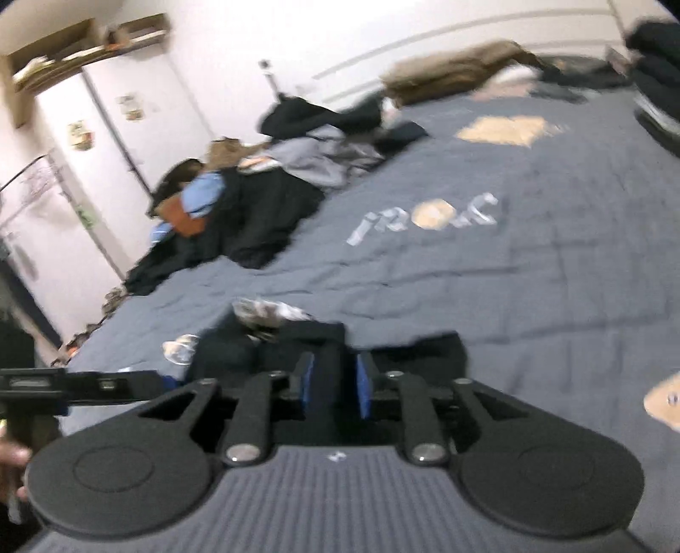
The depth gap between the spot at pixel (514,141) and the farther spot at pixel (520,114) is 12 centimetres.
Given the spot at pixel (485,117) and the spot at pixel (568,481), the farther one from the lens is the spot at pixel (485,117).
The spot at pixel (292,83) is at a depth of 171 centimetres.
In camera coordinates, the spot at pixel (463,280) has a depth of 29 centimetres.
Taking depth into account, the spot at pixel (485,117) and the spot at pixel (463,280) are 66 centimetres apart.
